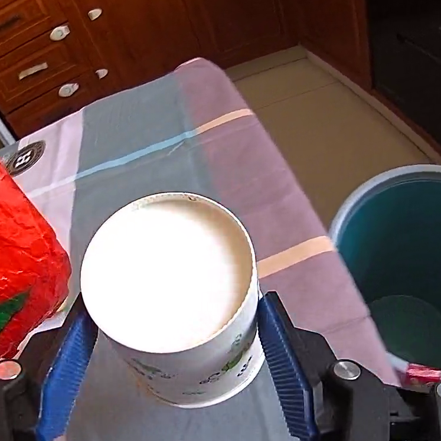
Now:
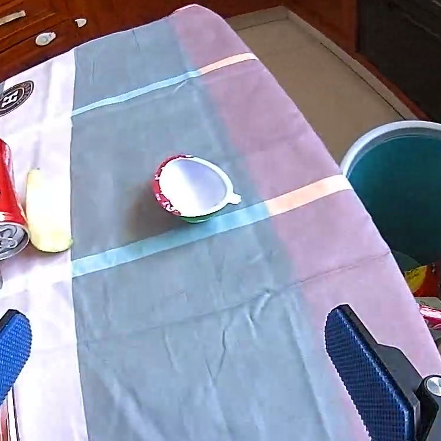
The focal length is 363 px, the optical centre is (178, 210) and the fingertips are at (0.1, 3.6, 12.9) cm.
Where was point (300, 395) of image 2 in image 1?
out of view
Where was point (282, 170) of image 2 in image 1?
[265, 234]
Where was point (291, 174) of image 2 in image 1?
[273, 237]
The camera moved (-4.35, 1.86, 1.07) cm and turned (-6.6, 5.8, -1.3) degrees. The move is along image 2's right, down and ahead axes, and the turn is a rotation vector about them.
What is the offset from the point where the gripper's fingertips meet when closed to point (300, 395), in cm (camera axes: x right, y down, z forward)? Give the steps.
Match in image 1: out of view, so can't triangulate
Depth ≈ 18.2 cm
Right of the camera ≈ 7.1 cm
Down from the camera ≈ 10.7 cm
Offset = (right, down, depth) - fingertips = (7.1, 10.7, 18.2) - (0.1, 3.6, 12.9) = (7.0, 7.1, 5.3) cm
Between the fingers? no
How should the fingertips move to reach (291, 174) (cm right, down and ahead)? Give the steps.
Match in image 1: (273, 237)
Lens distortion: small
With the camera's turn undone = (273, 237) rotated by (6.6, -5.8, 1.3) degrees = (234, 197)
Shift in x = 234 - 291 = -57 px
Pixels from centre = 234 - 178 = 56 px
Depth = (focal length · move right - pixels from centre · move ahead) / shift = (363 · (-4.35) - 56 · 1.07) / (-57) = (-1579.05 - 59.92) / (-57) = -1638.97 / (-57) = 28.8 cm
Right of the camera ≈ 9.3 cm
Down from the camera ≈ -3.0 cm
Offset = (right, down, depth) - fingertips = (9.3, -3.0, 28.8) - (0.1, 3.6, 12.9) = (9.2, -6.6, 15.9) cm
Between the fingers? no
